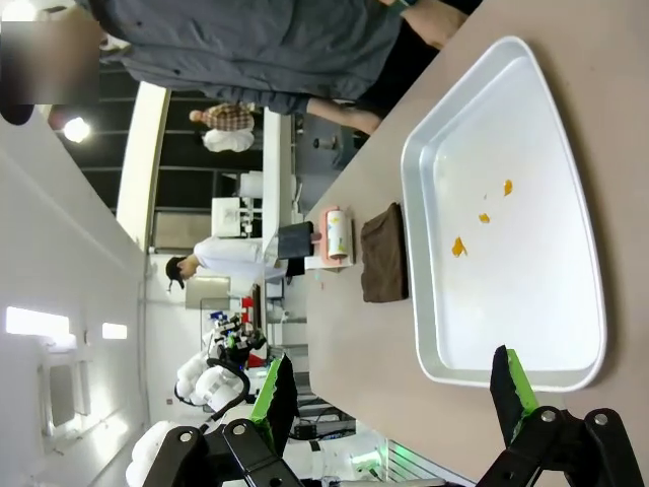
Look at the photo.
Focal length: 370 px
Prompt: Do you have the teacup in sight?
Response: no

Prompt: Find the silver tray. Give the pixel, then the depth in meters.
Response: (526, 285), 0.33 m

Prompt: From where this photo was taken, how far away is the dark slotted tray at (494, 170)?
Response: I can't find the dark slotted tray in this picture.

